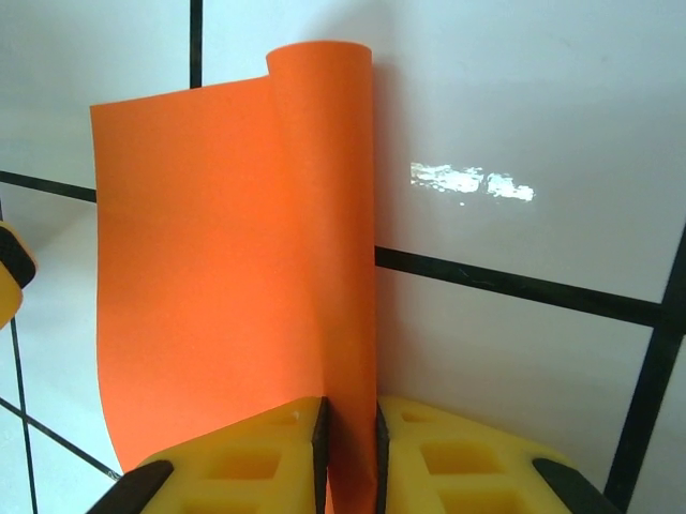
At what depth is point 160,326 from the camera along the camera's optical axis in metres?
0.118

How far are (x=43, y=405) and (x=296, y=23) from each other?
17.3 centimetres

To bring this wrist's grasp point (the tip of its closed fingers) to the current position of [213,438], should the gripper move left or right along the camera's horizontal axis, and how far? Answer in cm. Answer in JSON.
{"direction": "left", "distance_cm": 2.4}

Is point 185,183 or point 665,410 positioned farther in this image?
point 185,183

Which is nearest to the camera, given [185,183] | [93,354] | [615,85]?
[615,85]

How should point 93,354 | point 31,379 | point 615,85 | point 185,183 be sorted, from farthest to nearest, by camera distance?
point 31,379, point 93,354, point 185,183, point 615,85

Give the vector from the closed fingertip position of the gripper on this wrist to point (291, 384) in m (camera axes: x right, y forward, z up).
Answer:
(-0.014, 0.004, 0.006)

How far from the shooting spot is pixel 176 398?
0.396 feet

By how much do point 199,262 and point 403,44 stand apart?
68mm

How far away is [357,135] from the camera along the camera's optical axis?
0.070 meters

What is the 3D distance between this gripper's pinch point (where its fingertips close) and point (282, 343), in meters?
0.023

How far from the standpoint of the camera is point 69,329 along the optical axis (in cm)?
14.6

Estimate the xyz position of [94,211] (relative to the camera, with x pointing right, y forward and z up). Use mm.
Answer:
(-74, 126, 15)

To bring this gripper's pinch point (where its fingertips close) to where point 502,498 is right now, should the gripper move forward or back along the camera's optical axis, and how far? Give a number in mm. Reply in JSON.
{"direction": "back", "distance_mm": 36}

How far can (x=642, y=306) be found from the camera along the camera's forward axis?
0.213 ft

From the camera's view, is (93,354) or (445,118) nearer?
(445,118)

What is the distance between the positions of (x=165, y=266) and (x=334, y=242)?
0.197 ft

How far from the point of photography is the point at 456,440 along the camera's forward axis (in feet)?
0.229

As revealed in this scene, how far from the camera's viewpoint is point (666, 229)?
0.062 meters

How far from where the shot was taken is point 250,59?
90mm

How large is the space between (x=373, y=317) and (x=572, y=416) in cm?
3.9

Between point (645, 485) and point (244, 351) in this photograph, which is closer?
point (645, 485)

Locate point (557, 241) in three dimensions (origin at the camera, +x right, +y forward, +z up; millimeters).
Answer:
(35, 69, 3)

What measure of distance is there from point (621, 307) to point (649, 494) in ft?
0.106

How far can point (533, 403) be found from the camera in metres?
0.076

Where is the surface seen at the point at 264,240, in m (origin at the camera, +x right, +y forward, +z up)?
(-0.017, 0.093, 0.005)

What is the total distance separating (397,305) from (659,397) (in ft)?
0.148
